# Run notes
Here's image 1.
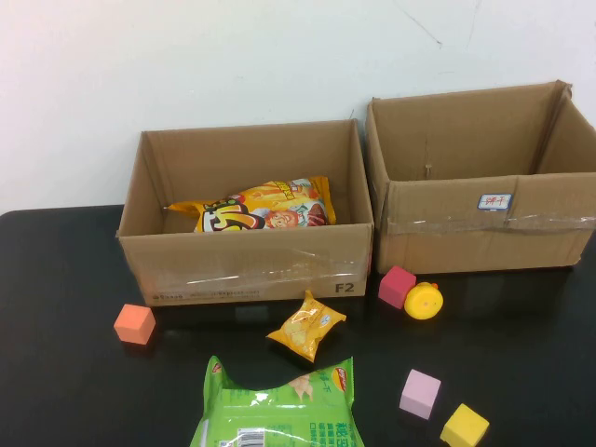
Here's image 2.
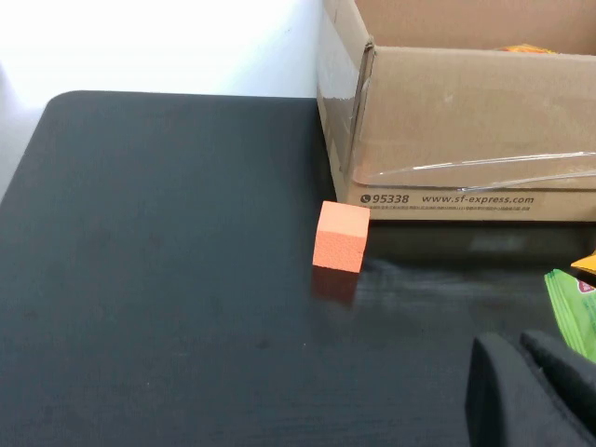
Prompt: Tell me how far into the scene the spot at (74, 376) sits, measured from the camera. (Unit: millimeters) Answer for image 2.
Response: 344

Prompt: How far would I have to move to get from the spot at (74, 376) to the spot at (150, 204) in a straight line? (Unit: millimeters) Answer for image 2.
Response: 172

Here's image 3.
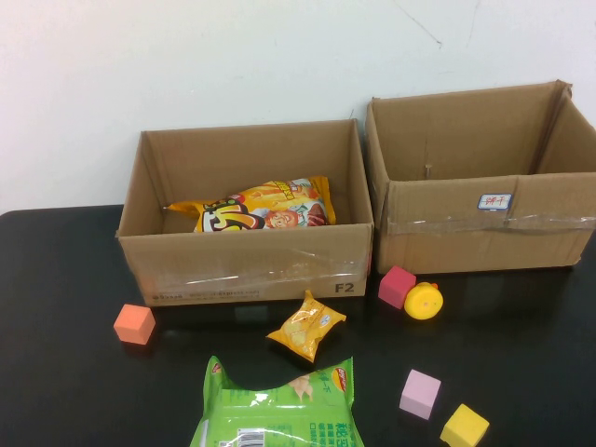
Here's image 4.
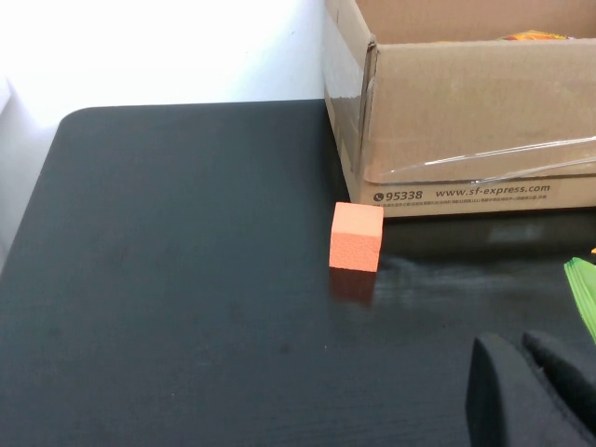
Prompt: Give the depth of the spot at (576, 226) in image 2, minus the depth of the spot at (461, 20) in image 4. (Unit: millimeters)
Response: -89

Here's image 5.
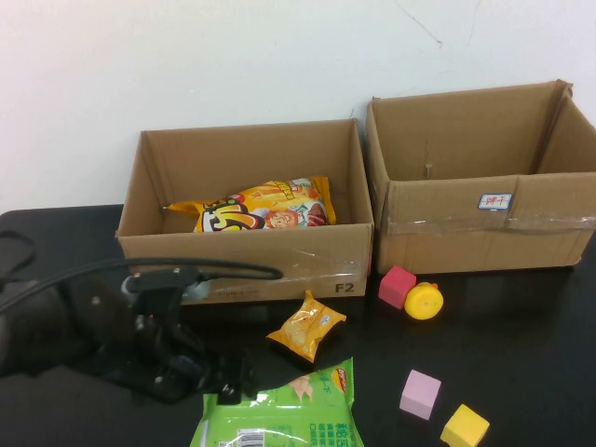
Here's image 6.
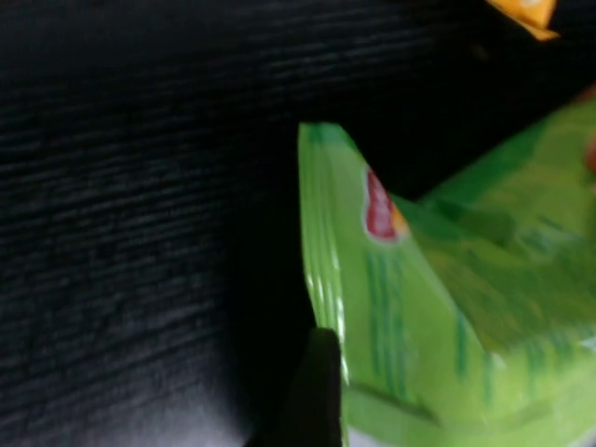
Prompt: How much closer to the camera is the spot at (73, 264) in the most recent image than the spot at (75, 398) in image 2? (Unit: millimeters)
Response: 149

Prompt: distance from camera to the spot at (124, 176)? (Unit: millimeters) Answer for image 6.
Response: 188

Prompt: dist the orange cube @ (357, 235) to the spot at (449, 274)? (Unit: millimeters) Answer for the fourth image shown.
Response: 80

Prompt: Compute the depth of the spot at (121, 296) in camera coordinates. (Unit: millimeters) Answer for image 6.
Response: 190

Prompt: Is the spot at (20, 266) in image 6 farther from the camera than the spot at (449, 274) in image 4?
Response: no

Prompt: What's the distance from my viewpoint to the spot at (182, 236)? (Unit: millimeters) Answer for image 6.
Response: 195

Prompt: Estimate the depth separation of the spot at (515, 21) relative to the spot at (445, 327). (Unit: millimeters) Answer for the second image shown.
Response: 191

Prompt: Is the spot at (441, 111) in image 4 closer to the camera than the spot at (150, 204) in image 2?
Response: yes

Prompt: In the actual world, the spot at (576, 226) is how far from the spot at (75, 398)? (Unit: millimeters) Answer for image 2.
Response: 426

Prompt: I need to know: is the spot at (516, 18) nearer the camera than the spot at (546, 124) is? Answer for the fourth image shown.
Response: no

